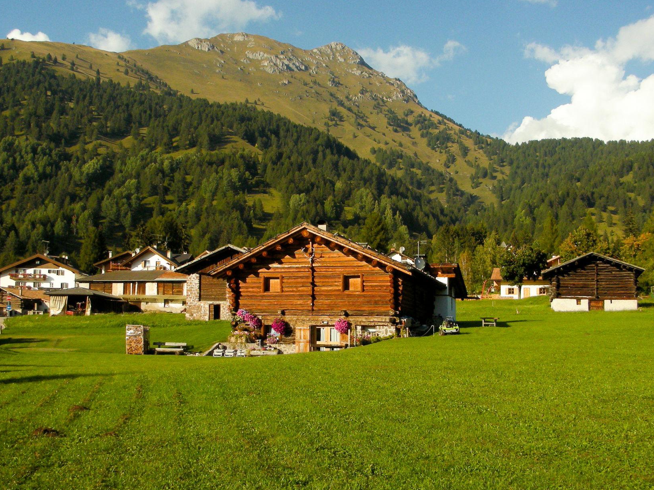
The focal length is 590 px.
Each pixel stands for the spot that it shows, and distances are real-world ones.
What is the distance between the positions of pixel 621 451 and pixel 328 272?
28.5 meters

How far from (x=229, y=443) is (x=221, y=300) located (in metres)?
58.1

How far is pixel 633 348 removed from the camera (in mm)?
26118

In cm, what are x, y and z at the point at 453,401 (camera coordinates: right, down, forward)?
(329, 408, 1527)

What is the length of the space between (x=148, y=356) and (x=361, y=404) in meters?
22.1

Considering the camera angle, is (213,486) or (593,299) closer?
(213,486)

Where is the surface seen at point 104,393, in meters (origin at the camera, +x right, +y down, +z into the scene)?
(-6.55, 4.37, 17.08)

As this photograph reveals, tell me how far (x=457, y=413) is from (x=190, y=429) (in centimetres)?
614

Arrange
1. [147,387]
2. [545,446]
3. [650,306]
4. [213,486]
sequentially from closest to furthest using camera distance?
[213,486] < [545,446] < [147,387] < [650,306]

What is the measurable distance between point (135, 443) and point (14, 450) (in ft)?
7.21

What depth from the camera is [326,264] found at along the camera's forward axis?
38682mm

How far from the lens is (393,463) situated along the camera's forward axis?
1025cm

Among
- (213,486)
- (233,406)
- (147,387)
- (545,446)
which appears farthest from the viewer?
(147,387)

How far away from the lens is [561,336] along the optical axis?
34.3 m

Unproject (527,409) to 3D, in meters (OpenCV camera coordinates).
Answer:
(4.80, 3.96, 14.06)

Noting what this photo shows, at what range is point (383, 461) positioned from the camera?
1033 centimetres

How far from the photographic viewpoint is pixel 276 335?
3831 cm

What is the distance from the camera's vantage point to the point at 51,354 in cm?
3481

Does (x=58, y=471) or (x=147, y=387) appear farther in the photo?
(x=147, y=387)

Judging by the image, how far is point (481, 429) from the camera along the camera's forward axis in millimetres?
12388

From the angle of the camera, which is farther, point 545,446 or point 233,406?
point 233,406

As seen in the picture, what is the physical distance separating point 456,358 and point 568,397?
913 centimetres

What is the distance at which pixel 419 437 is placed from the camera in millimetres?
11866
